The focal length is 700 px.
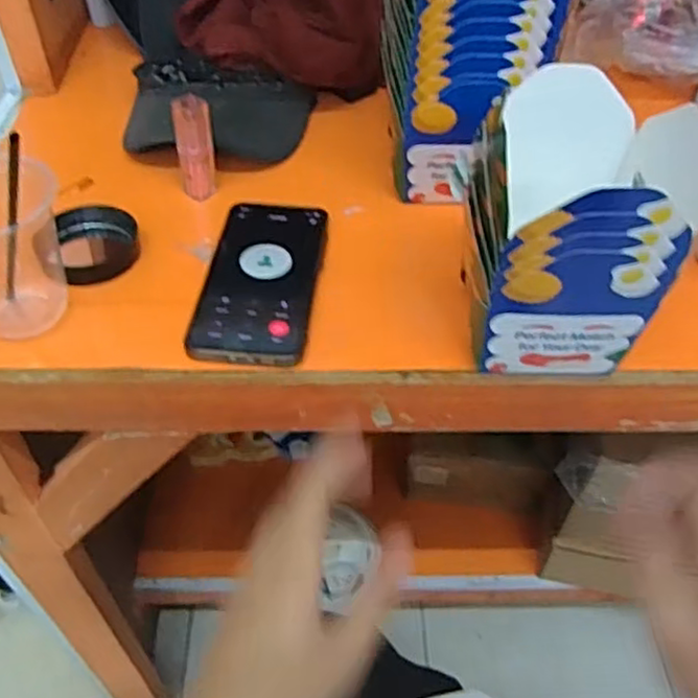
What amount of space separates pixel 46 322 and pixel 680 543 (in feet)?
1.326

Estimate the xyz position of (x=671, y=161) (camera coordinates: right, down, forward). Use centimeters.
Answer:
(19.4, -11.3, 42.3)

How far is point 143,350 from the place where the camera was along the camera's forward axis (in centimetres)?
46.0

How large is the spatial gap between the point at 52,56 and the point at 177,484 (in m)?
0.671

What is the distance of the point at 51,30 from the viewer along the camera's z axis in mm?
654

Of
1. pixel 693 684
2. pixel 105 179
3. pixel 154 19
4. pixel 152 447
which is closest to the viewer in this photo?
pixel 693 684

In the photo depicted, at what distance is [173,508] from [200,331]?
2.379 ft

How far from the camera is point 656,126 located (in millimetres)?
422

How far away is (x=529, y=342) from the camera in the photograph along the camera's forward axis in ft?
1.407

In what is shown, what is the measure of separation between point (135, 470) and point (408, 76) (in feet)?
1.170

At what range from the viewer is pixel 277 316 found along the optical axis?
47.7cm

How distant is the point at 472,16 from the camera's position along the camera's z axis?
0.451 m

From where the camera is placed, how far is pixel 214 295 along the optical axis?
48.7 cm

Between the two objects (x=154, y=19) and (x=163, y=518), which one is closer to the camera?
(x=154, y=19)

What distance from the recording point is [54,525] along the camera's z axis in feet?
1.986

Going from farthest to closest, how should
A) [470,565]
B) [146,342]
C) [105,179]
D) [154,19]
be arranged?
[470,565] > [154,19] > [105,179] > [146,342]

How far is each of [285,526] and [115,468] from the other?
0.259 meters

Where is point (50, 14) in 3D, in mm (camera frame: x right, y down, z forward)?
(-279, -313, 656)

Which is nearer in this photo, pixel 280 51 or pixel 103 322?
pixel 103 322

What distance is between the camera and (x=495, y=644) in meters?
1.065

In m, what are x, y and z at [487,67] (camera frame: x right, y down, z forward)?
(0.096, -0.194, 0.484)

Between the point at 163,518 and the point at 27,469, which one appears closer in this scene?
the point at 27,469

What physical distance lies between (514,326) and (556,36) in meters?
0.201
